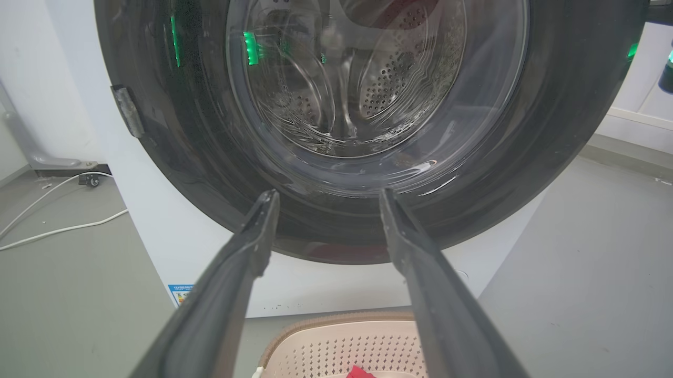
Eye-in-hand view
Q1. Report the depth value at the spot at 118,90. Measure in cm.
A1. 22.4 centimeters.

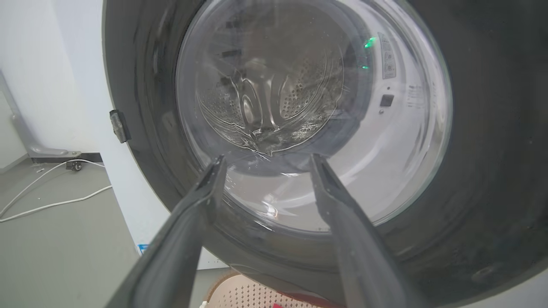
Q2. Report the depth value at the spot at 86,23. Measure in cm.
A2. 26.1 centimeters.

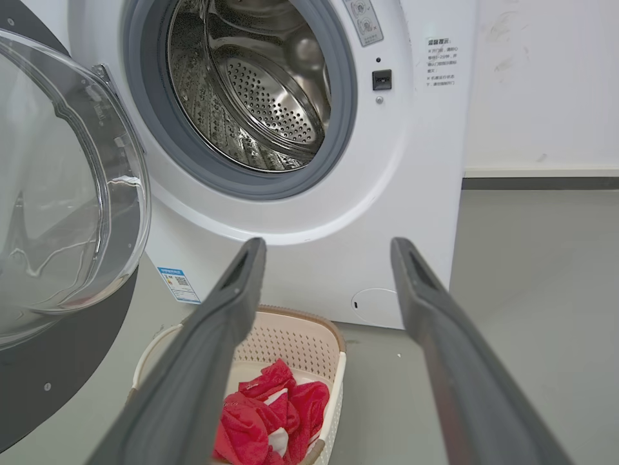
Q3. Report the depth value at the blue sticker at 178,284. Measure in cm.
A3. 74.4 centimeters.

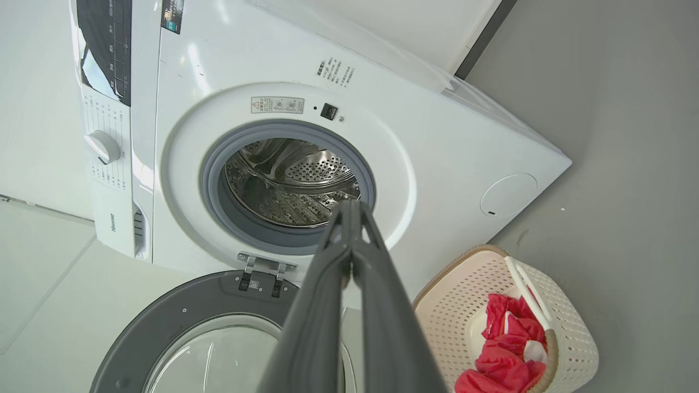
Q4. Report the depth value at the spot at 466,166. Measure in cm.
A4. 48.9 centimeters.

